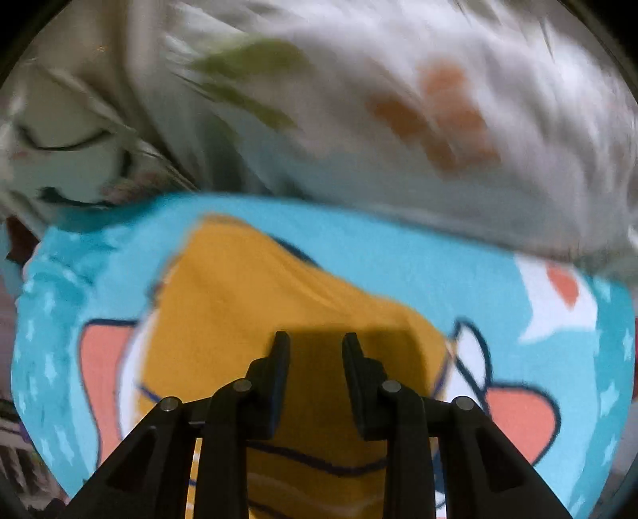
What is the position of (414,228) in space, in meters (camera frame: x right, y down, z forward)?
(0.093, -0.044, 0.217)

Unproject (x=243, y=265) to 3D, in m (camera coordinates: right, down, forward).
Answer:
(-0.053, -0.007, 0.174)

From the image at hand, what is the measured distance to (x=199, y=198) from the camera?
0.262 m

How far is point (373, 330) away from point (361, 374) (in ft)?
0.294

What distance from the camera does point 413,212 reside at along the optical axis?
0.201 meters

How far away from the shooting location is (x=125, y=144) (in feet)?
0.632

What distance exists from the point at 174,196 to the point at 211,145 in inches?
3.26

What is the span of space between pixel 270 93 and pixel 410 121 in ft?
0.297

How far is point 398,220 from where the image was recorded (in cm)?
21.7

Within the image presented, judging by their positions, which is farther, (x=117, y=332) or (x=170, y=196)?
(x=170, y=196)

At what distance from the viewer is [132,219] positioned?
0.265 metres

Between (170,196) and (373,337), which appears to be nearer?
(373,337)

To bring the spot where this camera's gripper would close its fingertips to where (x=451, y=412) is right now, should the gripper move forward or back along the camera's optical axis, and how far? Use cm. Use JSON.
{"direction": "back", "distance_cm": 6.7}

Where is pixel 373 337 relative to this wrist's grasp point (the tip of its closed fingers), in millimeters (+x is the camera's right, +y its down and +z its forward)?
(40, 8, 39)

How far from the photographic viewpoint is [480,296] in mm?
185

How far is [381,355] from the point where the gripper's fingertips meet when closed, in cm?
5.8

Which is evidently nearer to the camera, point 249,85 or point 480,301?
point 249,85

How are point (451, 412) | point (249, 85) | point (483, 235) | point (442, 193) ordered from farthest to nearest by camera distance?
1. point (483, 235)
2. point (442, 193)
3. point (249, 85)
4. point (451, 412)

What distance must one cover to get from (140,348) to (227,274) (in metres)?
0.134

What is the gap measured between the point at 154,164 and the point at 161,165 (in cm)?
1.4

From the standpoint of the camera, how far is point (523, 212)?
0.474 feet

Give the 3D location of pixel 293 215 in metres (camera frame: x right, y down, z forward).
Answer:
(-0.022, -0.058, 0.236)

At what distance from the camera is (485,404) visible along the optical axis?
147mm

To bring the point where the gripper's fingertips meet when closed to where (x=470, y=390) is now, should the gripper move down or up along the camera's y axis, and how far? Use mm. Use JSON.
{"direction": "down", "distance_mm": 58}

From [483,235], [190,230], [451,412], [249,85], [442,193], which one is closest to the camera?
[451,412]

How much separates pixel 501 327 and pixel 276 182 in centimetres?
25.7

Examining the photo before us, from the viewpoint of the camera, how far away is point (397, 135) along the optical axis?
0.131 metres
